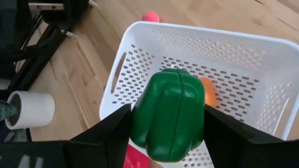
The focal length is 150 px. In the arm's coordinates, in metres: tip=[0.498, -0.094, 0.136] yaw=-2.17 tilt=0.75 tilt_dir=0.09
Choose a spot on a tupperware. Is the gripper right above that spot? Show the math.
Tupperware: pixel (139, 51)
Spot straight below the gripper: (167, 109)
Offset right in the image: about -0.083 m
Offset up in the image: about 0.093 m
Image right, in the arm's axes = (cos(yaw), sin(yaw)) = (cos(-2.17), sin(-2.17)) = (-0.564, -0.826)
Image up, in the arm's axes = (-sin(yaw), cos(yaw)) = (0.826, -0.564)
Move = offset right * image right + offset up * image up = -0.083 * (-0.564, -0.826) + 0.093 * (0.826, -0.564) = (0.124, 0.016) m
New position = tip + move = (0.498, -0.094) + (0.124, 0.016) = (0.622, -0.078) m
Distance to move = sqrt(0.124^2 + 0.016^2) = 0.125 m
Lined up (within 0.02 m)? 0.125 >= 0.02, so no
